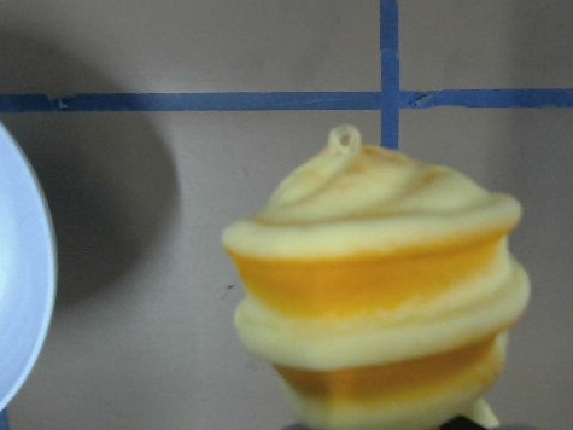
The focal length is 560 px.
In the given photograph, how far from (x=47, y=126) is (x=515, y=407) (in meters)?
0.326

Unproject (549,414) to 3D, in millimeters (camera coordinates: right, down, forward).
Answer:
(164, 125, 344)

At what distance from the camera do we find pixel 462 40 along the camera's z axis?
0.292 meters

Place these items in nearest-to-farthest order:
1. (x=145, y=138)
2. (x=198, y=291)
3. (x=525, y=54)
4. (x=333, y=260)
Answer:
(x=333, y=260)
(x=525, y=54)
(x=145, y=138)
(x=198, y=291)

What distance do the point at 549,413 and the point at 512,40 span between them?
0.229 metres

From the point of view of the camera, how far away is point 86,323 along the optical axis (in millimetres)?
356

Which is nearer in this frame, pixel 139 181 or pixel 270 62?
pixel 270 62

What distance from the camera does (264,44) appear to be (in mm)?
303

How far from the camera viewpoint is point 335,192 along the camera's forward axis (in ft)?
0.349

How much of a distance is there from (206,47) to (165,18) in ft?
0.086

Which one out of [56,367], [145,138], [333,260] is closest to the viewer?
[333,260]

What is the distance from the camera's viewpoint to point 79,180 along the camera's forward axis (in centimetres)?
33.2

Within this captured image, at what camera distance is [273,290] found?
0.330 ft

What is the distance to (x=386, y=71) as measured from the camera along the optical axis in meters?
0.301

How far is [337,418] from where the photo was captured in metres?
0.104

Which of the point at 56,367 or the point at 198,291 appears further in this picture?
the point at 56,367

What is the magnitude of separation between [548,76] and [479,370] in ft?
0.798

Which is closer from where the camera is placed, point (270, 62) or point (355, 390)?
point (355, 390)

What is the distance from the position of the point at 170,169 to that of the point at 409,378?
250mm

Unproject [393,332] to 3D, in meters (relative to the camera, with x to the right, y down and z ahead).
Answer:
(0.018, 0.020, 0.095)

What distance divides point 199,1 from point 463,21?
141 mm

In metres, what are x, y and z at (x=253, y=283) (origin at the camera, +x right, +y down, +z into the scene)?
(-0.006, 0.012, 0.104)

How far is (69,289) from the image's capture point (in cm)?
35.1
